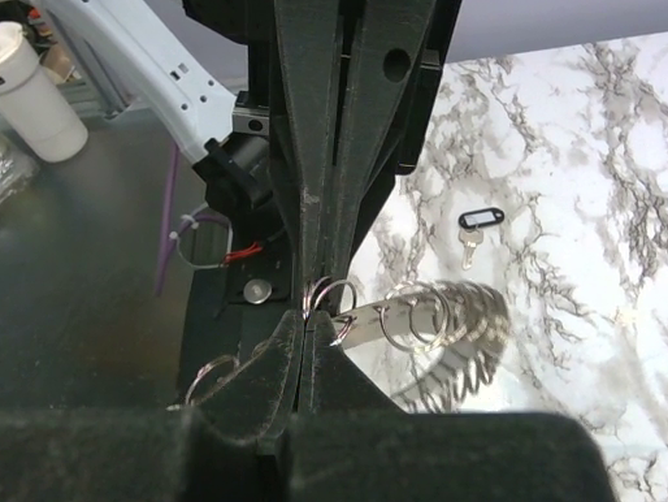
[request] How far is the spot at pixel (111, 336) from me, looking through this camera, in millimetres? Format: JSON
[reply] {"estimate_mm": 540}
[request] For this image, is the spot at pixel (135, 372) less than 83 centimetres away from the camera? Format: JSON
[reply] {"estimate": true}
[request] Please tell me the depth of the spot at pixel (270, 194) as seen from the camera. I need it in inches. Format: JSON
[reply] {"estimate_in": 19.9}
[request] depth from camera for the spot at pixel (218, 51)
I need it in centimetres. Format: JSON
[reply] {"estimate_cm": 73.2}
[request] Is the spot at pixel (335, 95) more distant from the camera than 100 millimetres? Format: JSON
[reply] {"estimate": true}
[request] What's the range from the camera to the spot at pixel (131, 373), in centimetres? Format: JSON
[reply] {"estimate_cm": 51.0}
